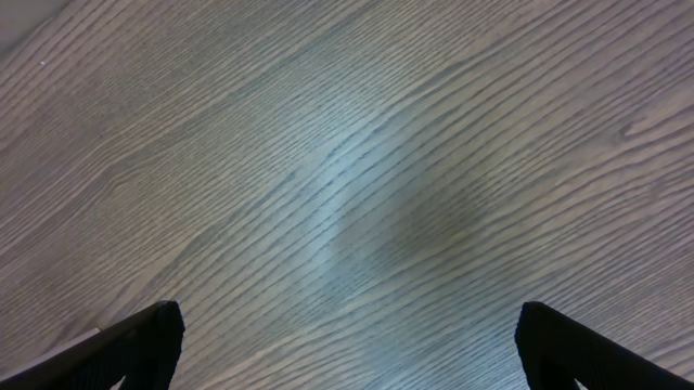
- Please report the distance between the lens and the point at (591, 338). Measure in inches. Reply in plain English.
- Looks like 2.7 inches.
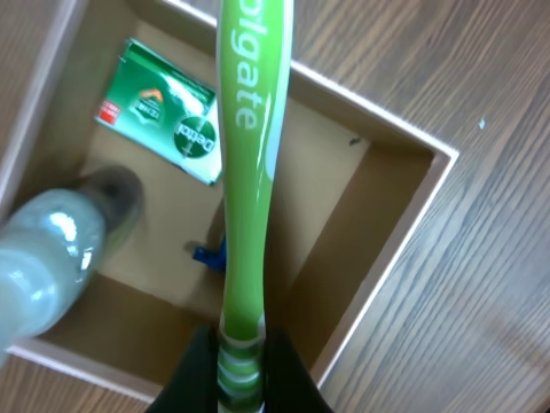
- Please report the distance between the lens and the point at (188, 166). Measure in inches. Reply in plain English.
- Looks like 9.6 inches.
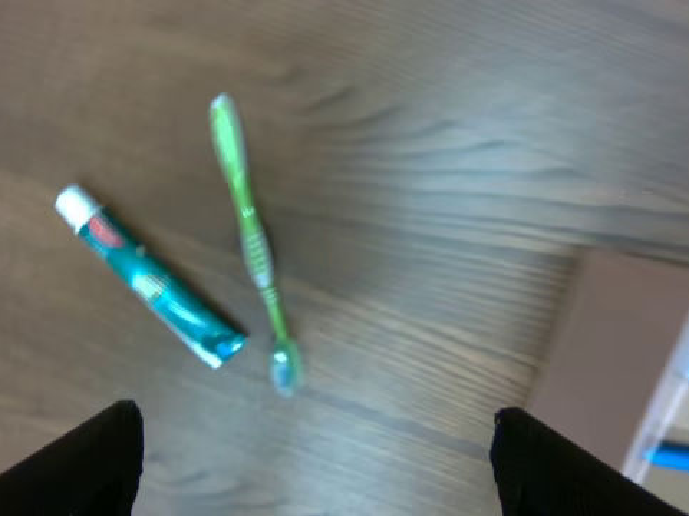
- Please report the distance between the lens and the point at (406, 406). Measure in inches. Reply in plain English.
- Looks like 13.1 inches.
